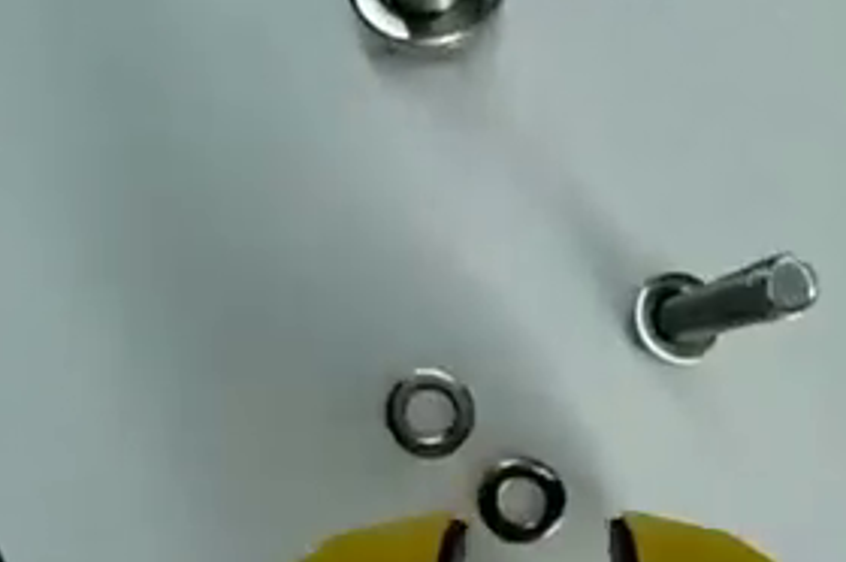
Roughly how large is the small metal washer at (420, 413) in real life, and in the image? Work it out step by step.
Actual size ≈ 1.9 cm
Edge pixels: (385, 413), (472, 413)
Size in pixels = 472 - 385 = 87 px
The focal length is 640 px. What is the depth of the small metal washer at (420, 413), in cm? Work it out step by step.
Distance = focal length · actual size / size in pixels = 640 · 1.9 / 87 = 14.0 cm
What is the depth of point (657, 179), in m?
0.152
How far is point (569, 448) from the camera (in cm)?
13.8
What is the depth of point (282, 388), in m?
0.137
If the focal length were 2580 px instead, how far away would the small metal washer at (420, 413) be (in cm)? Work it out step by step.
Distance = focal length · actual size / size in pixels = 2580 · 1.9 / 87 = 56.3 cm
